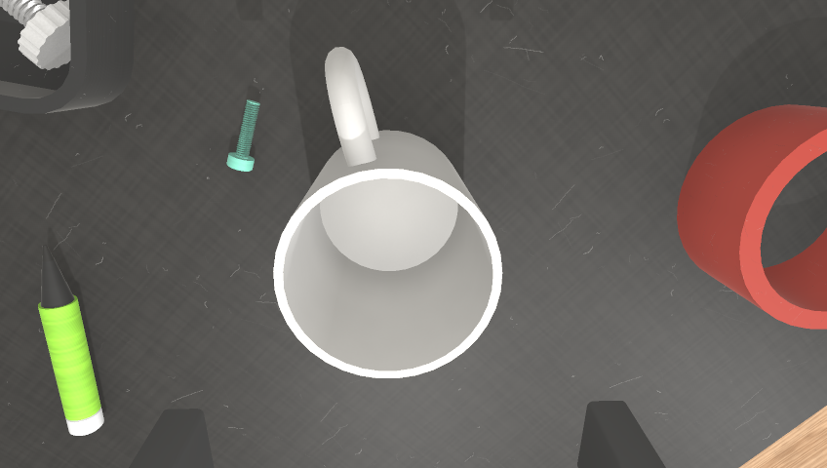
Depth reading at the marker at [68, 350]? 24.6 cm
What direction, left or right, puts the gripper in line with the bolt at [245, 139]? left
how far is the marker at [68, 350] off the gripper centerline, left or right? left by 16.2 cm
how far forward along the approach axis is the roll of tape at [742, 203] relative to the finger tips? 10.0 cm
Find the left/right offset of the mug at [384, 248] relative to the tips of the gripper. left by 0.6 cm
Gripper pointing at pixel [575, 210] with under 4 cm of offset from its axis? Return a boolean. false
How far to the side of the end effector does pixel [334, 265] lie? left by 2.8 cm
